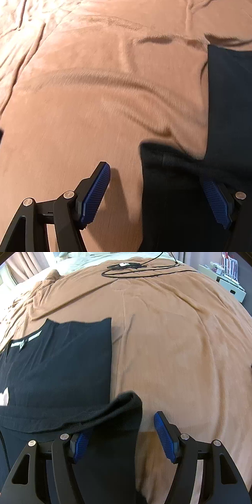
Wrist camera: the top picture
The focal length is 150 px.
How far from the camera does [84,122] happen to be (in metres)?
0.15

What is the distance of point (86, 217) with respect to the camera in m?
0.07

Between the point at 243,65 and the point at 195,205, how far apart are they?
164 mm

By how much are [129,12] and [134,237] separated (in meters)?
0.29

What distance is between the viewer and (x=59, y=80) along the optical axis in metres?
0.17

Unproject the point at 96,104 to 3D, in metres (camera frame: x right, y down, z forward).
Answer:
(-0.029, -0.021, 0.150)

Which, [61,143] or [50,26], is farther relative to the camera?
[50,26]

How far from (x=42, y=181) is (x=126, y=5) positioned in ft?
0.94

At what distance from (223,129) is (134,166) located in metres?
0.09

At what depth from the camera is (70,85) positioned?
0.16 metres

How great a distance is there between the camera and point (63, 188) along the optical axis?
13.0cm

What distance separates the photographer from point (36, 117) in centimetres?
16.1

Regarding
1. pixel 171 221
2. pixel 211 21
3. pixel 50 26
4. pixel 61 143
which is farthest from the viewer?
pixel 50 26

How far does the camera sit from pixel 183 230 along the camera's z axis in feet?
0.32

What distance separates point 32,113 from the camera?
16.4cm

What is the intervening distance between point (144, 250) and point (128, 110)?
0.13 meters

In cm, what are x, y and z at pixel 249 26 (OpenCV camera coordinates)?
(20.5, -17.6, 15.7)

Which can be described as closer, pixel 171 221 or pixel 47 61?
pixel 171 221

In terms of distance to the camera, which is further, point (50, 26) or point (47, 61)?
point (50, 26)

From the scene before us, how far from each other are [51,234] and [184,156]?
15.7 cm

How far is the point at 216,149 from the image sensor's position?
11.1 centimetres

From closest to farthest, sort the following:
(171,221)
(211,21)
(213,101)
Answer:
(171,221) < (213,101) < (211,21)

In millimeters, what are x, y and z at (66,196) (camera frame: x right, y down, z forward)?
(-35, 40, 77)
